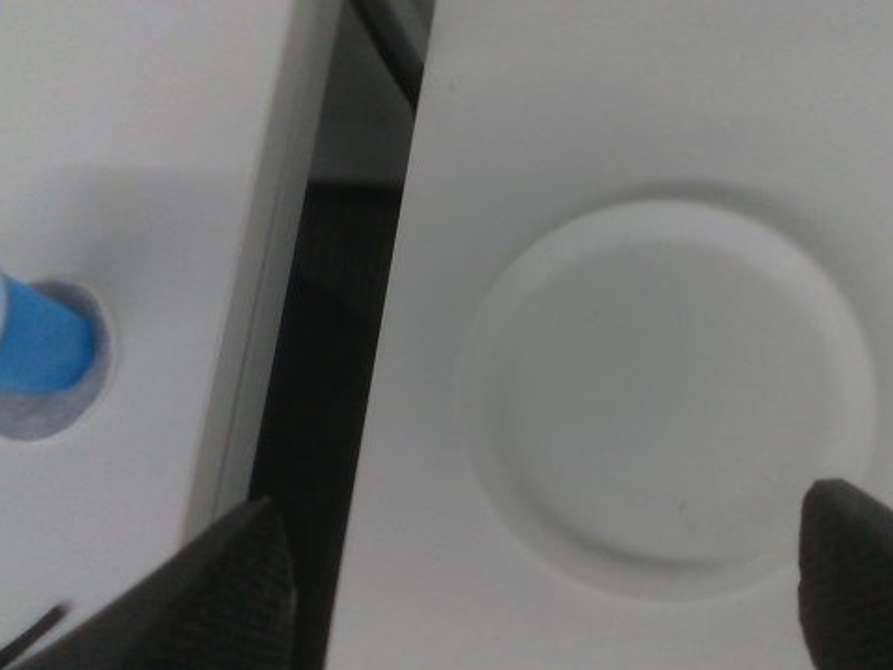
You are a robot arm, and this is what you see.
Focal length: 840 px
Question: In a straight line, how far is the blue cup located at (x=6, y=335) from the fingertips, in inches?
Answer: ~14.2 inches

